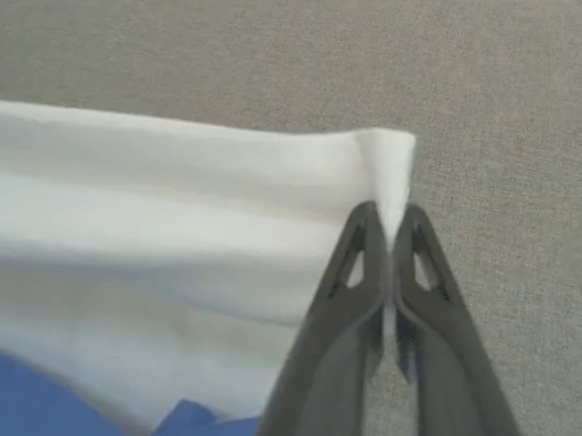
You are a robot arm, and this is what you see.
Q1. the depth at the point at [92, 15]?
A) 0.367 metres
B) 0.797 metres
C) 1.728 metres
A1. A)

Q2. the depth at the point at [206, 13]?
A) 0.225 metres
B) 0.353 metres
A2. B)

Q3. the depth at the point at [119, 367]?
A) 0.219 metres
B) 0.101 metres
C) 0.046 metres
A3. A)

